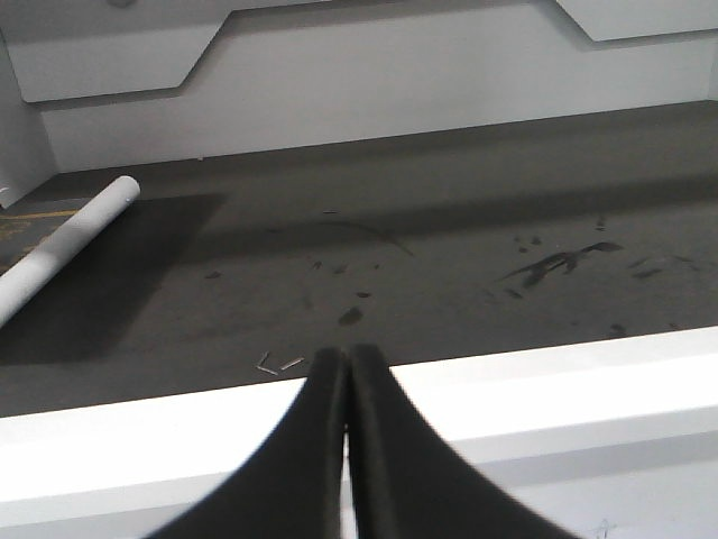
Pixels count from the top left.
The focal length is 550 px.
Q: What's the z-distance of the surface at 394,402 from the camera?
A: 9.0 cm
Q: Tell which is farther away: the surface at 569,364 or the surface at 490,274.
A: the surface at 490,274
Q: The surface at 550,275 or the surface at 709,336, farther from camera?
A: the surface at 550,275
